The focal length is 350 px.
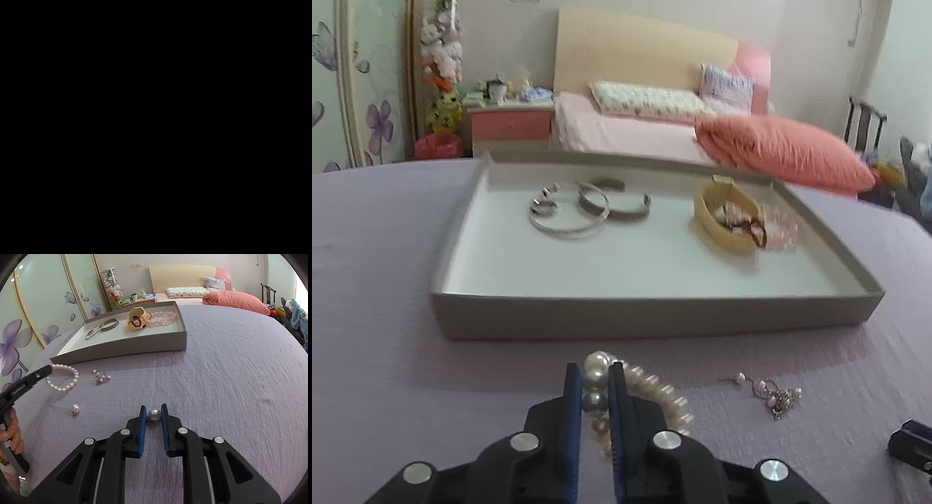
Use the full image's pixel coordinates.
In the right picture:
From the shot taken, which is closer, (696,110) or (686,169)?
(686,169)

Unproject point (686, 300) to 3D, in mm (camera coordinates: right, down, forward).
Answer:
(35, 26, 184)

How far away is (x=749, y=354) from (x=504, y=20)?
7.253 ft

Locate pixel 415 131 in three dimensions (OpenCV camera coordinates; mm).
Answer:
(-1282, -803, 1847)

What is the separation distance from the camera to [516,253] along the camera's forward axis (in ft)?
0.813

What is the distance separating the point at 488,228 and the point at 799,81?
2.918 metres

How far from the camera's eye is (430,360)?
0.535ft

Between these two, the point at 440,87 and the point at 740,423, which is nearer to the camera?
the point at 740,423

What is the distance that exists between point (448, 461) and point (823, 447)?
20.1cm

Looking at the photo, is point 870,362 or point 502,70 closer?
point 870,362

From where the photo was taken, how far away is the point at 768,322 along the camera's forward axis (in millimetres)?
213

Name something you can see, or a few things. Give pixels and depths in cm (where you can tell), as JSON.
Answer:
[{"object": "coral duvet", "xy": [782, 151], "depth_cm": 117.5}, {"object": "white pearl bracelet", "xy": [653, 388]}, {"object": "grey tray", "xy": [653, 315], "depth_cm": 18.8}, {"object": "yellow band", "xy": [726, 218]}, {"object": "nightstand", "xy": [510, 119], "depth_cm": 173.5}]

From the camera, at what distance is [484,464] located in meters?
0.061

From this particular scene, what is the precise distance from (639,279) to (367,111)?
5.271 ft

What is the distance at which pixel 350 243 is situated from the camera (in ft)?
0.751

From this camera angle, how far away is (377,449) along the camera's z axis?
0.114 m

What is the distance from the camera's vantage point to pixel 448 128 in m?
1.774

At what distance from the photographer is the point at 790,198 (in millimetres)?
364
